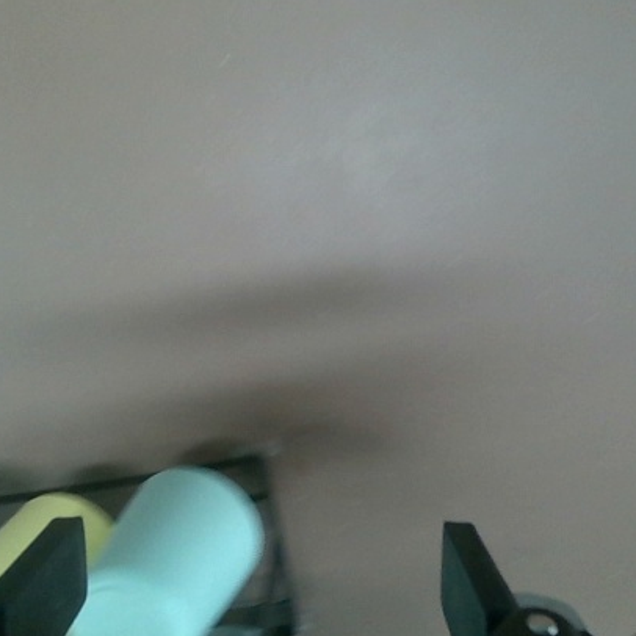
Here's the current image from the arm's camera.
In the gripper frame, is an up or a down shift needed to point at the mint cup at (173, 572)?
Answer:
Down
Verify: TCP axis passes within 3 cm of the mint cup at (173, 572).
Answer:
No
